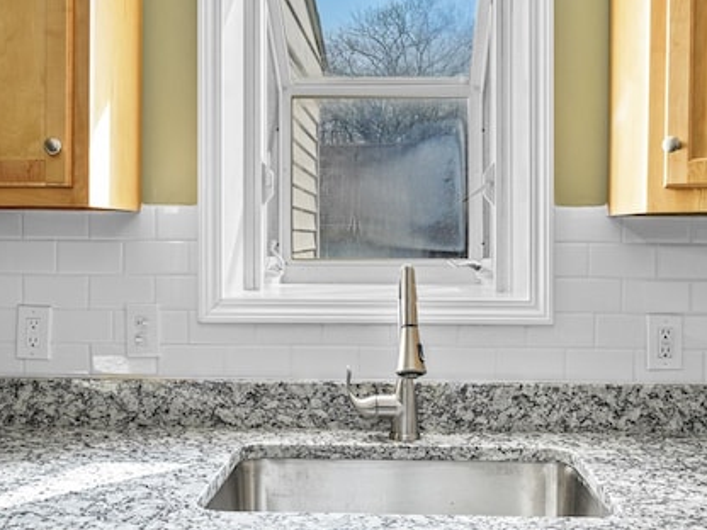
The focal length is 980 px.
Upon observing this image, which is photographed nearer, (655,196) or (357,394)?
(655,196)

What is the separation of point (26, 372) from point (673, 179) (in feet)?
4.81

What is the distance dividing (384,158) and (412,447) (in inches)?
34.2

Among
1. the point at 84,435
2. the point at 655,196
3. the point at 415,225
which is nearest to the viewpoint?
the point at 655,196

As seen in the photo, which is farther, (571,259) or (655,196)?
(571,259)

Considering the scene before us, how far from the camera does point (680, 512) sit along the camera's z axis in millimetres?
1522

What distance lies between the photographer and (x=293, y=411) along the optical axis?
86.3 inches

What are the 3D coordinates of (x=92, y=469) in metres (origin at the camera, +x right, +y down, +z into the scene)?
(-0.47, 0.37, 1.81)

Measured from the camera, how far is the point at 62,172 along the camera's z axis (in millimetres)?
1900

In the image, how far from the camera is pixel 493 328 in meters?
2.19

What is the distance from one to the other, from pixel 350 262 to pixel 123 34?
825 millimetres

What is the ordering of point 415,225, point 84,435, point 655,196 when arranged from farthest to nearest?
1. point 415,225
2. point 84,435
3. point 655,196

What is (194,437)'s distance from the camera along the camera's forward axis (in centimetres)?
209

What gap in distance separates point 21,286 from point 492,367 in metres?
1.08

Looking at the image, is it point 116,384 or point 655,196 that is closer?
point 655,196

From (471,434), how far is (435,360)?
7.1 inches

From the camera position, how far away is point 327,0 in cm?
260

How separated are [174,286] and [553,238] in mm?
858

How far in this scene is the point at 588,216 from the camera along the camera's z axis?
7.14 feet

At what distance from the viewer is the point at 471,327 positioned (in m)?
2.20

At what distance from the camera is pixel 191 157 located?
2.24m

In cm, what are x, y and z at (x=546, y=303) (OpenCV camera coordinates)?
(43, 8, 217)

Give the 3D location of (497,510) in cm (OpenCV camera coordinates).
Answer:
(30, 51, 202)
